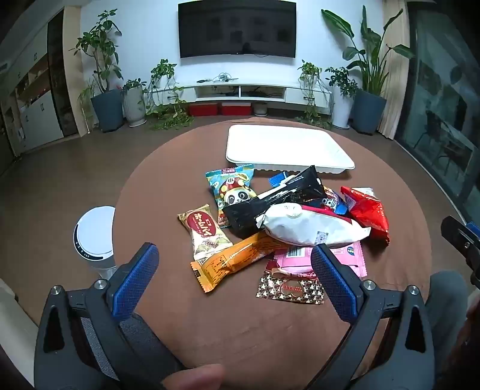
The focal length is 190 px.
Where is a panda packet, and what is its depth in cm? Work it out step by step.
Location: (229, 183)
Edge pixels: (215, 199), (254, 192)
Size in the image = √((254 − 215)² + (199 − 192)²) = 40 px
True size ≈ 7.1 cm
Distance from the camera = focal length × true size / size in the image = 190 × 7.1 / 40 = 33.7 cm
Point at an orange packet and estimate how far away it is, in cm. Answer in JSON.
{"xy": [235, 257], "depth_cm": 23.1}
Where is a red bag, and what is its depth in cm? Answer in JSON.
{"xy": [365, 209], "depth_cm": 26.7}
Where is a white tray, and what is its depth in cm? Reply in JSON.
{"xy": [272, 148], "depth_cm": 47.1}
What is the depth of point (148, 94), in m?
1.685
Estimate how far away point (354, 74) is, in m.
1.614
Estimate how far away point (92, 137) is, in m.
1.878
